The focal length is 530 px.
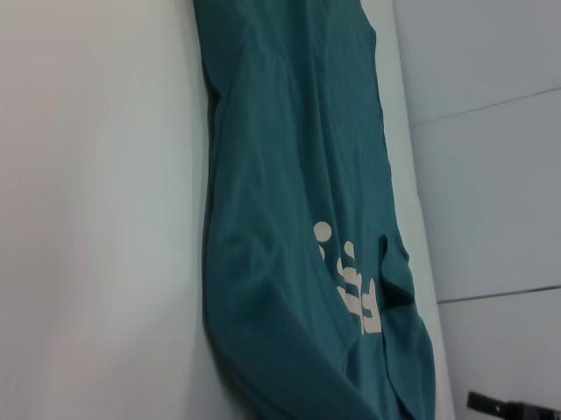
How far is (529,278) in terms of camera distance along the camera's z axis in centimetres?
91.4

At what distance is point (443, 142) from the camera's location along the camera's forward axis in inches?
42.38

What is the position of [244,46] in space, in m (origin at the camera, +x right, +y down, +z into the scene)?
(-0.014, -0.080, 0.258)

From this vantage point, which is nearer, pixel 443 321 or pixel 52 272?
pixel 52 272

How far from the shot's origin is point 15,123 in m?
0.140

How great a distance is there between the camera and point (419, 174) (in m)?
1.070

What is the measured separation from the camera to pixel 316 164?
36.0 centimetres

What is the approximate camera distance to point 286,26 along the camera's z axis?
1.240 ft

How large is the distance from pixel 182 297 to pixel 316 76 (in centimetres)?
27.1

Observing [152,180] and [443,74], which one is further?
[443,74]

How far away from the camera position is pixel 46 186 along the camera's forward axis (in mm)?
146

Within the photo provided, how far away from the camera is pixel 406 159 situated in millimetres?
951

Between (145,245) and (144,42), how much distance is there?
8.1 centimetres

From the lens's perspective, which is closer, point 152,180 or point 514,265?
point 152,180

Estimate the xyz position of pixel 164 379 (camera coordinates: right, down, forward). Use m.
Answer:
(-0.036, 0.055, 0.178)

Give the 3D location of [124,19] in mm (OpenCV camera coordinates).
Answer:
(-55, -71, 198)

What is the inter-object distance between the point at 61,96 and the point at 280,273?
0.120 meters

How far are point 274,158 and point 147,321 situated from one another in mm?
131

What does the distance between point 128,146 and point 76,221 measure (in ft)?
0.132

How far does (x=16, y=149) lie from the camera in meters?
0.139

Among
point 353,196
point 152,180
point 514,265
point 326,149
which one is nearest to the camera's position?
point 152,180

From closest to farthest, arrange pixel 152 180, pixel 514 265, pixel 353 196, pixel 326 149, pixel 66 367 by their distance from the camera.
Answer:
1. pixel 66 367
2. pixel 152 180
3. pixel 326 149
4. pixel 353 196
5. pixel 514 265

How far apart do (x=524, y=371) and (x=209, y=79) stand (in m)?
0.815
